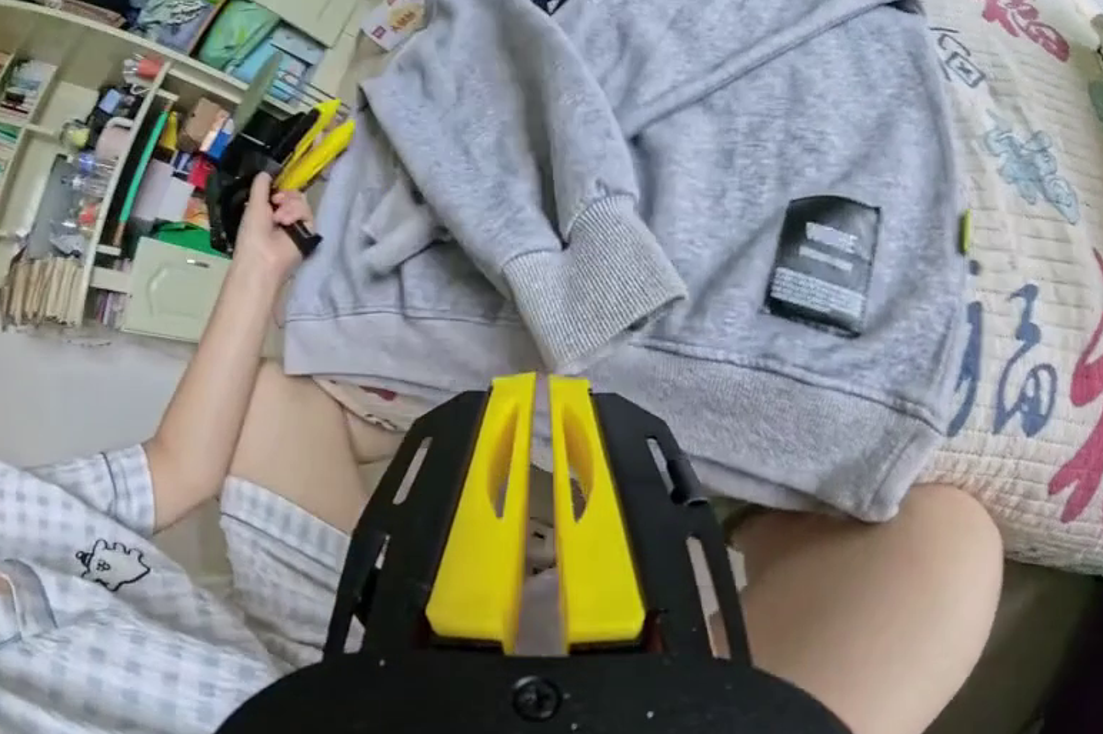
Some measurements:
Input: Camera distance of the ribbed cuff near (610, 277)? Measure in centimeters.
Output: Maybe 24.1 centimeters.
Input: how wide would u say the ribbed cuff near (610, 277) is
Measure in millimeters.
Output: Around 99 millimeters, I'd say.
